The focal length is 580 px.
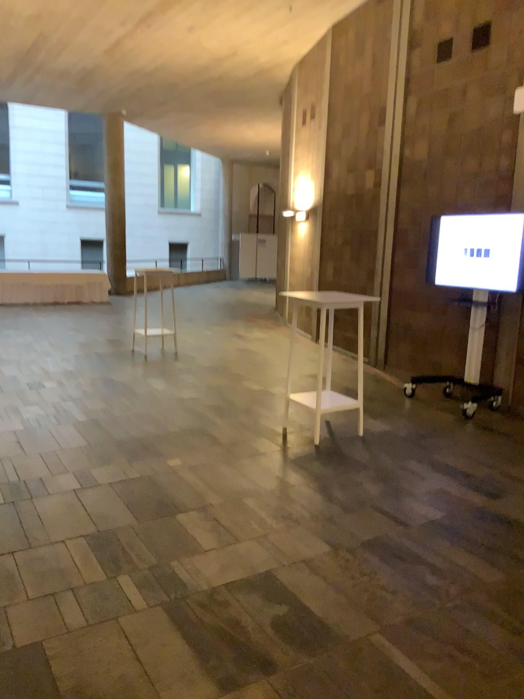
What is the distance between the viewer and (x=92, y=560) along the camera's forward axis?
2818mm

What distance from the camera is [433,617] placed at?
8.11 feet

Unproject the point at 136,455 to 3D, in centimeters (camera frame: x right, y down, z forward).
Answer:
(-90, 83, 416)

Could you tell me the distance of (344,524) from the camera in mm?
3260

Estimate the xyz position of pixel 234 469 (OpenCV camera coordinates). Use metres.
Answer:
(-0.18, 0.89, 4.00)

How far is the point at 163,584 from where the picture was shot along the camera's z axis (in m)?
2.64

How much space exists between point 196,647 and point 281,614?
0.40 m

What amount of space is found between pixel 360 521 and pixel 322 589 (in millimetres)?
723

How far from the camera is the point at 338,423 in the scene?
15.8 ft

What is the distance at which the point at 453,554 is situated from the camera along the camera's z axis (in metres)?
2.97

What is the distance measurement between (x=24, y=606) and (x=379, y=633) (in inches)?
59.3

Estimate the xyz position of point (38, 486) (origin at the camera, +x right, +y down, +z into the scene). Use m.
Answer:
(-1.39, 0.90, 3.60)

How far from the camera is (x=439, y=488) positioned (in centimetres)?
375

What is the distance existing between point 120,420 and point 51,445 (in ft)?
2.34

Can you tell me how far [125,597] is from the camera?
254 cm

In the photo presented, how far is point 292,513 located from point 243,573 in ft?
2.27

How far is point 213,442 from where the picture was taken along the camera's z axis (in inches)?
177
